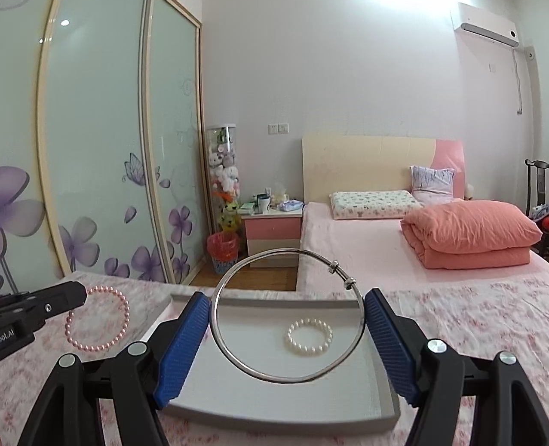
1. Using depth, how far is the spot at pixel (320,133) from the spot at pixel (163,94)? Use a full sentence.
The spot at pixel (320,133) and the spot at pixel (163,94) sit about 130 cm from each other.
2. hey which is further back, the spot at pixel (320,133) or the spot at pixel (203,383)
Use a full sentence.
Seen from the camera, of the spot at pixel (320,133) and the spot at pixel (203,383) the further one is the spot at pixel (320,133).
3. What's the distance to the spot at pixel (192,80) from the camera position? Use a full sentence.
The image puts the spot at pixel (192,80) at a depth of 201 cm.
4. Guess how far the spot at pixel (163,94) is from the lens. Use a full sentence.
In this image, the depth of the spot at pixel (163,94) is roughly 159 cm.
5. Let me know the depth of the spot at pixel (129,152). Use a full sentence.
The camera sees the spot at pixel (129,152) at a depth of 133 cm.
6. The spot at pixel (373,180) and the spot at pixel (164,133): which is further from the camera? Use a full sentence.
For the spot at pixel (373,180) versus the spot at pixel (164,133), the deeper object is the spot at pixel (373,180).
